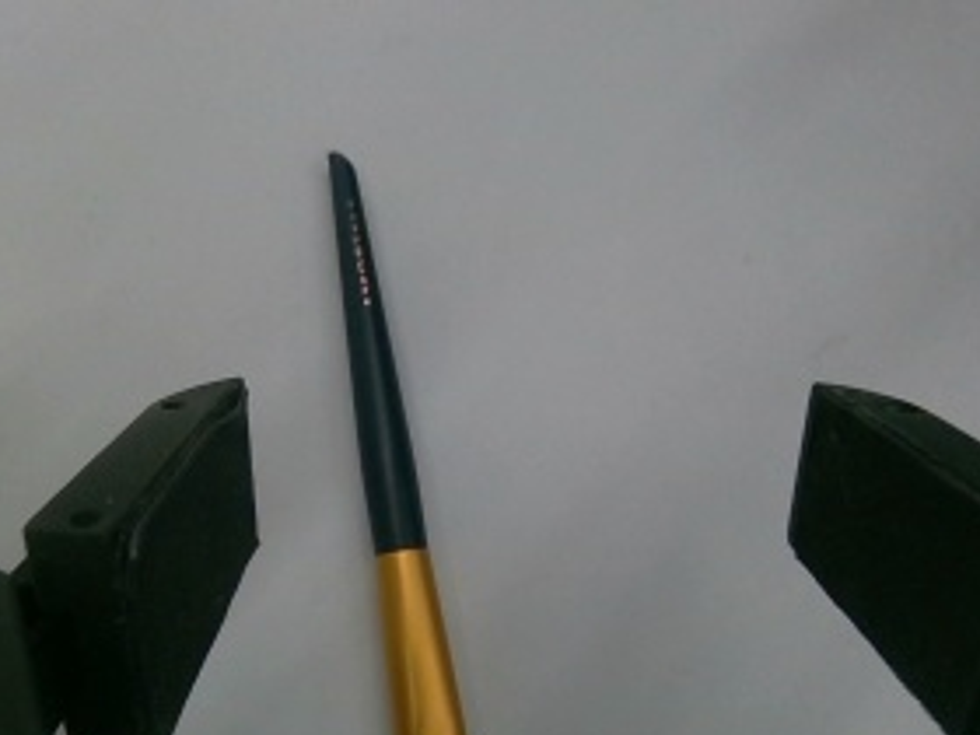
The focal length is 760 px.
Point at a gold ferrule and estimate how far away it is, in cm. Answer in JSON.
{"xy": [418, 659], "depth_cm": 16.8}
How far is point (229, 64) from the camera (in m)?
0.208
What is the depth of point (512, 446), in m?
0.195
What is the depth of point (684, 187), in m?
0.221
